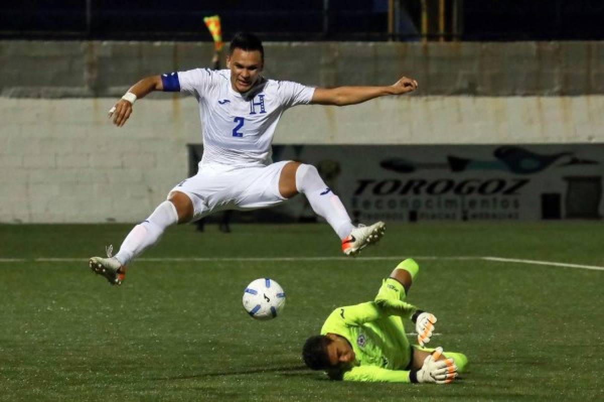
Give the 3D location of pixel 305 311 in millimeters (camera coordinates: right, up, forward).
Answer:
(32, -1080, 26062)

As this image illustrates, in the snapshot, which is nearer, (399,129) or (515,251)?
(515,251)

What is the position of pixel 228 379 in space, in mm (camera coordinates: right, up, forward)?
(-484, -1172, 17500)

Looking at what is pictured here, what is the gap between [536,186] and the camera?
54.6 m

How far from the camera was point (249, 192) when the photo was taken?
19.6 metres

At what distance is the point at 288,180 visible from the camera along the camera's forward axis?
19.5 metres

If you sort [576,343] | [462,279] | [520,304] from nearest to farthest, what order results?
[576,343] → [520,304] → [462,279]

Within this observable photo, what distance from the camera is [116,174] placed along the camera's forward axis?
54.2 m

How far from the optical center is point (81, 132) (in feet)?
178

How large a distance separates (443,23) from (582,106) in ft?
11.3

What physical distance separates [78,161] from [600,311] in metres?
29.2

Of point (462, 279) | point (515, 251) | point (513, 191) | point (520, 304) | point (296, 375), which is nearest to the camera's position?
point (296, 375)

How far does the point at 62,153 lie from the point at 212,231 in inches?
185

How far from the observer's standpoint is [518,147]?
55.4 metres

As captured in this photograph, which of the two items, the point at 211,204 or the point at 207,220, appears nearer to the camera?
the point at 211,204

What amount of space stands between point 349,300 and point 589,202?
88.4ft

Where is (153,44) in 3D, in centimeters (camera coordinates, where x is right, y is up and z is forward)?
(-306, 321, 5481)

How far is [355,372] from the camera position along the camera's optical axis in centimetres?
1697

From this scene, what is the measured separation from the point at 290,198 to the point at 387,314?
2419mm

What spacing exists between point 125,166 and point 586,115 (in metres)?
9.84

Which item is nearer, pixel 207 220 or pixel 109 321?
pixel 109 321

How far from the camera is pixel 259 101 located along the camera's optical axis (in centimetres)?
1986

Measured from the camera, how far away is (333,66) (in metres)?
55.4
